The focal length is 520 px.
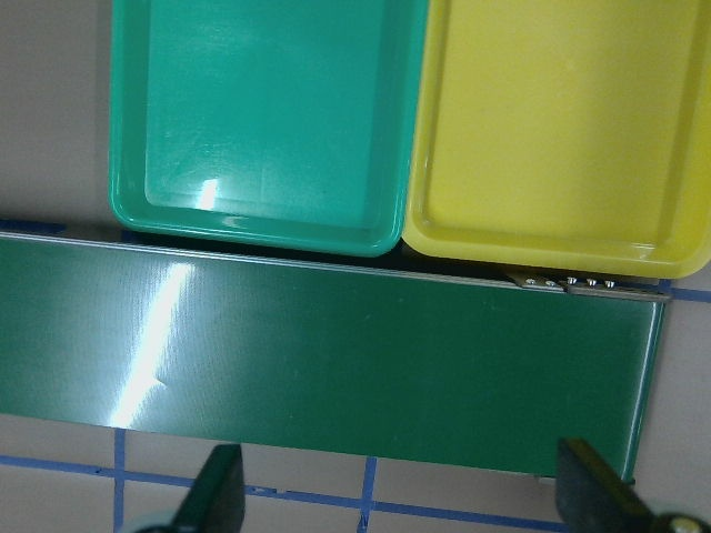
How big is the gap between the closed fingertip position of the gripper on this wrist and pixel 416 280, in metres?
0.239

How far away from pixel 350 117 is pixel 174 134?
0.153m

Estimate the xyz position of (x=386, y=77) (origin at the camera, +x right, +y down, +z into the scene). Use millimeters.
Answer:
(23, -157, 427)

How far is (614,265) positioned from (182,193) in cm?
37.1

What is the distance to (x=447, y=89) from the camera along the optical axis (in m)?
0.430

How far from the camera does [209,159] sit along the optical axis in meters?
0.448

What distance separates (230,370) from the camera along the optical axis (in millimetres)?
413

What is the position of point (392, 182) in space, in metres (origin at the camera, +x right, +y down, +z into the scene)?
(0.028, -0.069, 0.422)

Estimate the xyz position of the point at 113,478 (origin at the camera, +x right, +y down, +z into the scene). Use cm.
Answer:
(-24.3, 21.1, 51.3)

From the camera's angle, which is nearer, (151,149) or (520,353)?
(520,353)

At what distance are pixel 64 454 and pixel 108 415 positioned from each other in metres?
0.137

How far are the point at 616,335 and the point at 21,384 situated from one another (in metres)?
0.475

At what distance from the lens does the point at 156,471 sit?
0.509 metres

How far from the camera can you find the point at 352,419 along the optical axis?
414 millimetres

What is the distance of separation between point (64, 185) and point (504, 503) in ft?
1.656

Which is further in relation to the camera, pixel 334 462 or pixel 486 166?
pixel 334 462

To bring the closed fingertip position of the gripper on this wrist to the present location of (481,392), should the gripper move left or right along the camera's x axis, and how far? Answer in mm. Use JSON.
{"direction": "right", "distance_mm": 85}

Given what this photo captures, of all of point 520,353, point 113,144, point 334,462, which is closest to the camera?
point 520,353

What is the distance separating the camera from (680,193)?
43.2 centimetres

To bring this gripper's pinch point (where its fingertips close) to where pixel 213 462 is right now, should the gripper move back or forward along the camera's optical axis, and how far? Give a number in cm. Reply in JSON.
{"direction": "back", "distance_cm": 2.7}

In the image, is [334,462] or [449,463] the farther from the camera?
[334,462]

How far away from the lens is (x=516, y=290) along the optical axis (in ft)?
1.281

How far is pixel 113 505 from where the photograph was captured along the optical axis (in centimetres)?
51.9

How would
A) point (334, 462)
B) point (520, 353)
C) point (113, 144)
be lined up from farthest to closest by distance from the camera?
point (334, 462) > point (113, 144) > point (520, 353)

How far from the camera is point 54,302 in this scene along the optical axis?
410 mm

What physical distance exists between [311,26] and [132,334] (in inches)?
11.40

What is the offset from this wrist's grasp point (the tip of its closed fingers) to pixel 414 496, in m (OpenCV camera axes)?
(0.044, 0.166, 0.340)
